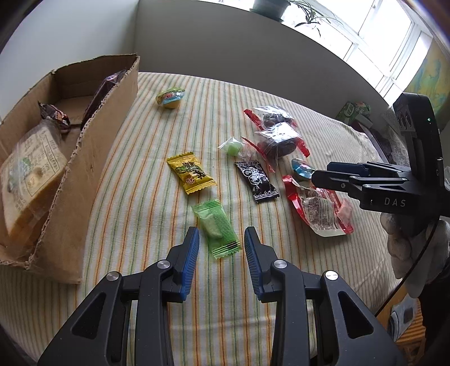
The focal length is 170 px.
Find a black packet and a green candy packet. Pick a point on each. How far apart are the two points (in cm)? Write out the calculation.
Black packet: at (257, 180), depth ≈ 16.4 cm
Green candy packet: at (218, 227), depth ≈ 13.1 cm
Offset across the image ≈ 5.3 cm
Depth offset = 16.4 - 13.1 = 3.3 cm
Straight-line distance = sqrt(offset across the image^2 + depth offset^2) = sqrt(5.3^2 + 3.3^2) = 6.2 cm
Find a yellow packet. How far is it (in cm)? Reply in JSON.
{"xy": [190, 171], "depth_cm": 14.8}
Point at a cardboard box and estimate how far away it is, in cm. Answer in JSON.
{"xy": [93, 146], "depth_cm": 9.6}
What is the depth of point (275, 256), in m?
0.083
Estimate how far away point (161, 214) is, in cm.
12.7
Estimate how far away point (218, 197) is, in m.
0.150
